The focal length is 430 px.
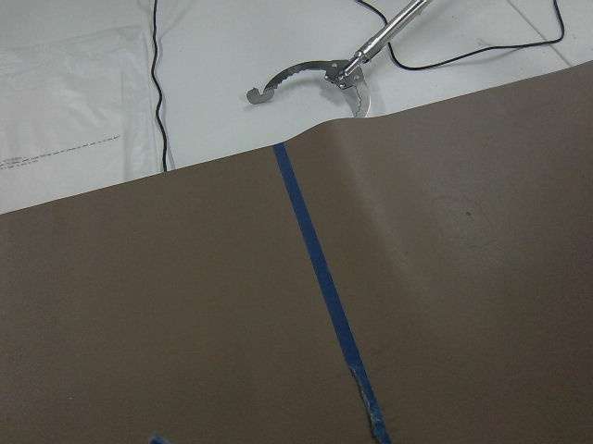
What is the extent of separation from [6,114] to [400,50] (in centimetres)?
53.6

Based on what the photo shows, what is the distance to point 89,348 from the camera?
0.970ft

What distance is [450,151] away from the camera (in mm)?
362

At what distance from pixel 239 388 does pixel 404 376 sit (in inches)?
4.13

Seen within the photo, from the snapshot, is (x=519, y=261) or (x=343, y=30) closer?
(x=519, y=261)

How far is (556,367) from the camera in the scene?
268 millimetres

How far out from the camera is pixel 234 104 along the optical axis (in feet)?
1.820

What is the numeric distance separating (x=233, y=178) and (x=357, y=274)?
0.132 metres

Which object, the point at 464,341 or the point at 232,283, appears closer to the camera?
the point at 464,341

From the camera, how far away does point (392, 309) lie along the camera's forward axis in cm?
29.5

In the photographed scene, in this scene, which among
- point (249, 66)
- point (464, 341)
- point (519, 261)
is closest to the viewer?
point (464, 341)

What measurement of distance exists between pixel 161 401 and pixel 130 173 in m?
0.307

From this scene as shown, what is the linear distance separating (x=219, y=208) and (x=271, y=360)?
0.129 metres

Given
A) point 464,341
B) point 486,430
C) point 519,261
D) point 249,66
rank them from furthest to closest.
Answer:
1. point 249,66
2. point 519,261
3. point 464,341
4. point 486,430

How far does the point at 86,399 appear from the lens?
278 millimetres

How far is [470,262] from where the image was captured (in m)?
0.309

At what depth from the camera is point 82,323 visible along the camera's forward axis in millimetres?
305

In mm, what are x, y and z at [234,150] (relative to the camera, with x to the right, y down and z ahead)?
(-74, -89, 514)

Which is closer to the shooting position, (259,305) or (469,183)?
(259,305)

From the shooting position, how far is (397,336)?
28.5 cm

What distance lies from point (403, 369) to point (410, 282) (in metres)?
0.061

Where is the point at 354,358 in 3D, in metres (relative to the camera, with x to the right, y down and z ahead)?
(0.037, 0.087, 0.279)

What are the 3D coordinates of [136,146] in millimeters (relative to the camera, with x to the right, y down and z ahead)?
(-195, -95, 525)
